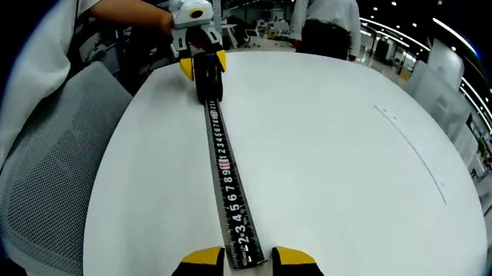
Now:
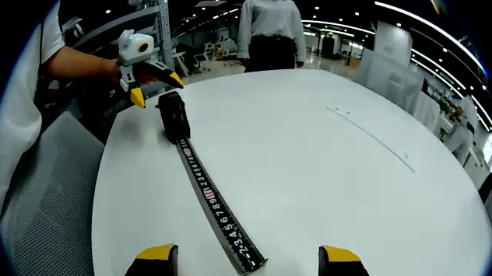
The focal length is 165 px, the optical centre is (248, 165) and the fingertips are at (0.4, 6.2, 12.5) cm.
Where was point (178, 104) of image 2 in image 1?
[214, 64]
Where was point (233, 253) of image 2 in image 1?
[230, 240]
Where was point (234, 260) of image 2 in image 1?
[229, 250]
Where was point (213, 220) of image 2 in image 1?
[220, 195]
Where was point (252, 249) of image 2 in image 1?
[254, 242]
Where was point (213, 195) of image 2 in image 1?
[229, 166]
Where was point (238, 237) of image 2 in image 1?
[242, 223]
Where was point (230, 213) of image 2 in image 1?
[242, 191]
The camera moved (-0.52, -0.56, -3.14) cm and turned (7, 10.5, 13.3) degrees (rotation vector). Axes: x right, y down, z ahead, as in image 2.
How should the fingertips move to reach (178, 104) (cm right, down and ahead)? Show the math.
In image 1: (214, 64)
Lens distortion: noticeable, but triangulation still works here
Corrected for the turn = (214, 64) rotated by (-7, -10.5, -13.3) degrees = (164, 98)
Shift in x = 164 - 178 = -14 px
Pixels from centre = 164 - 248 = -84 px
Depth = (focal length * move right - pixels from centre * move ahead) / shift = (165 * (-0.52) - (-84) * (-3.14)) / (-14) = (-85.8 - 263.76) / (-14) = -349.56 / (-14) = 25.0 cm
Right of the camera ≈ -11.9 cm
Down from the camera ≈ -10.3 cm
From the fingertips = (right, down, depth) - fingertips = (-11.9, -10.3, 25.0) - (0.4, 6.2, 12.5) = (-12.3, -16.5, 12.5) cm
Between the fingers? no
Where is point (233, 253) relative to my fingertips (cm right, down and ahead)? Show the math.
In image 1: (230, 240)
Lens distortion: too large to triangulate
Estimated depth ≈ 14.3 cm
Right of the camera ≈ -1.5 cm
Down from the camera ≈ 8.5 cm
From the fingertips = (right, down, depth) - fingertips = (-1.5, 8.5, 14.3) - (0.4, 6.2, 12.5) = (-1.9, 2.3, 1.8) cm
Between the fingers? no
